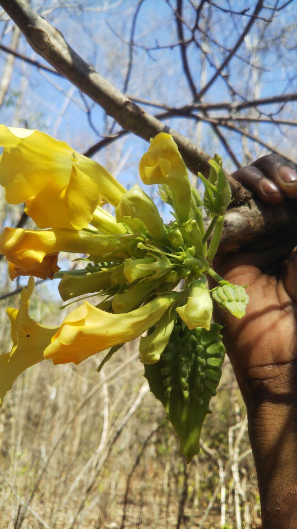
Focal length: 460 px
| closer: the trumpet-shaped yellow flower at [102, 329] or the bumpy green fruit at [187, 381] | The trumpet-shaped yellow flower |
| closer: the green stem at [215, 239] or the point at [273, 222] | The green stem at [215, 239] |
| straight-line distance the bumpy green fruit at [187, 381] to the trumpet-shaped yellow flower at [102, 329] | 8.8 centimeters |
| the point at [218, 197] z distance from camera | 29.0 centimeters |
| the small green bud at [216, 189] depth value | 28.6 centimeters |
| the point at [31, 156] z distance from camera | 27.4 centimeters |
